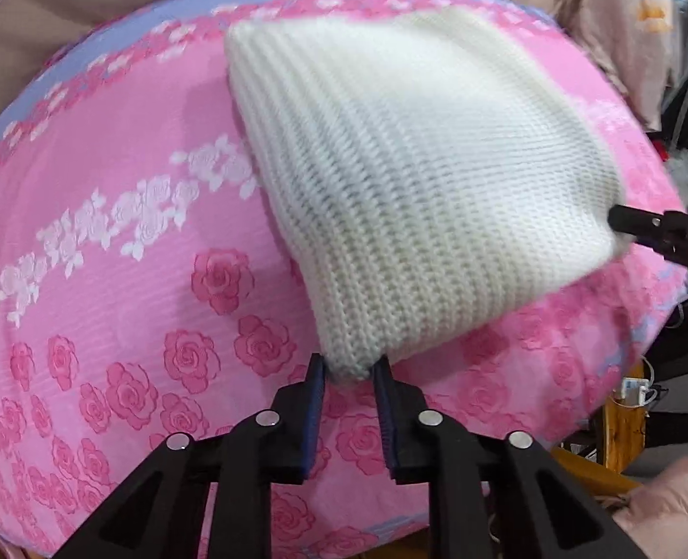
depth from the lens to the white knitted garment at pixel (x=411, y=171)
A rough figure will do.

It's about 11 centimetres away.

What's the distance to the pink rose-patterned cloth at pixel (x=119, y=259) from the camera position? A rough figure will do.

15 centimetres or so.

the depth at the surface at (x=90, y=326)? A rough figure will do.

14 centimetres.

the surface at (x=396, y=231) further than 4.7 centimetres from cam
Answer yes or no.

Yes.

